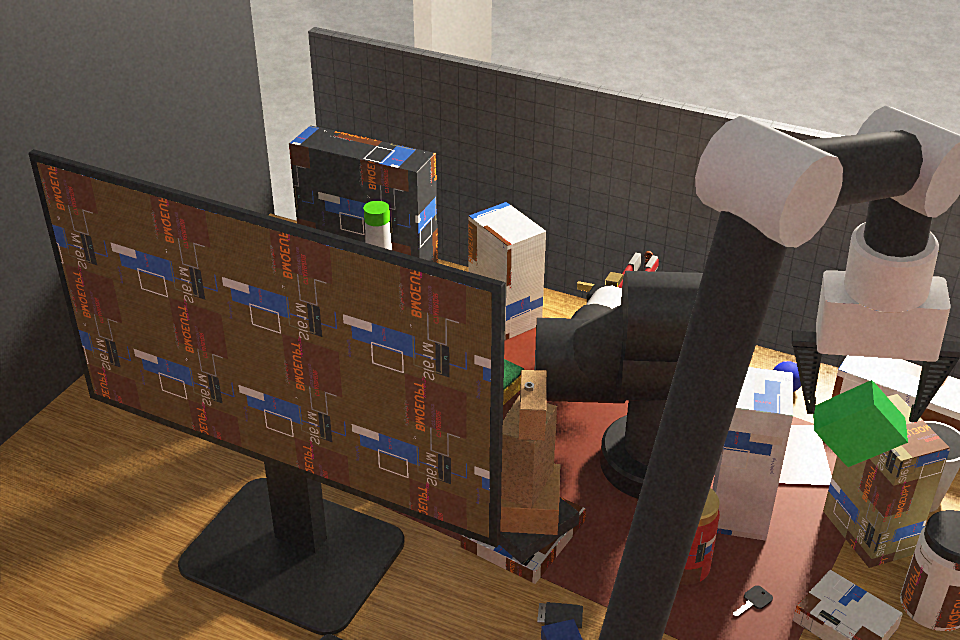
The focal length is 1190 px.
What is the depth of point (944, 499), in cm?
144.1
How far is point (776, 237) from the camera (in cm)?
72.2
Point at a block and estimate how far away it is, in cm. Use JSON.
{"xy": [860, 424], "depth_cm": 102.0}
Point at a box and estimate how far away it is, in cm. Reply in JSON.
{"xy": [533, 405], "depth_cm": 123.5}
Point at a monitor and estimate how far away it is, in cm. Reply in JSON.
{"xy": [287, 378], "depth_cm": 118.9}
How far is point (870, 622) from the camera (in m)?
1.259
